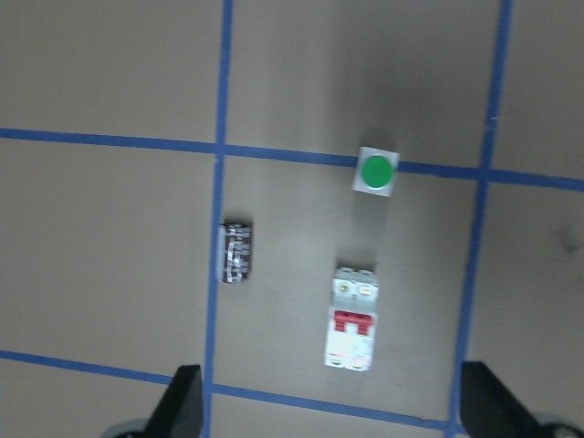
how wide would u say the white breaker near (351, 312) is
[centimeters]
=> That'd be about 4cm.
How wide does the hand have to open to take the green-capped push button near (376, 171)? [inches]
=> I'd put it at 1in.
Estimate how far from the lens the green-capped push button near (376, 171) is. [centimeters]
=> Close to 35cm.
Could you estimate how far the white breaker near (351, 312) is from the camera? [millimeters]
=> That's 352mm.
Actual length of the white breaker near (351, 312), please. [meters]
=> It's 0.08m long.
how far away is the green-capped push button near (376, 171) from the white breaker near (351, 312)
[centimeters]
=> It's about 12cm.
